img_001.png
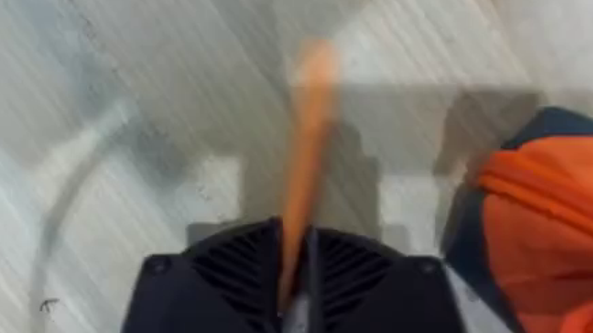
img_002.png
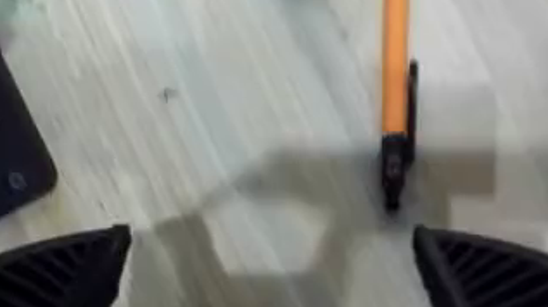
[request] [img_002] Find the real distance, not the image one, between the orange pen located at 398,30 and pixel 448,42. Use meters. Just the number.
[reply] 0.023
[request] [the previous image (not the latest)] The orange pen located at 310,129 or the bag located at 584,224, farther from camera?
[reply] orange pen
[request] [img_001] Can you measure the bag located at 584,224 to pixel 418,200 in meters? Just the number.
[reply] 0.074
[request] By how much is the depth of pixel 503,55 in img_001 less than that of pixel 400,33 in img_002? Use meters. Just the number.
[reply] 0.065
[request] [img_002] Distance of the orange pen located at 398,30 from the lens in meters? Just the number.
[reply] 0.270
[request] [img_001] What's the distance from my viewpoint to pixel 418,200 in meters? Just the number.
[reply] 0.211
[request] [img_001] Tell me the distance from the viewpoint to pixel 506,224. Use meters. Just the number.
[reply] 0.168
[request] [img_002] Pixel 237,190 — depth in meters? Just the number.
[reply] 0.289
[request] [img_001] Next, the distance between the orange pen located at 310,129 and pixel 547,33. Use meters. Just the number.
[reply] 0.103
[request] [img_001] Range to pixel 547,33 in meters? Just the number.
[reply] 0.205
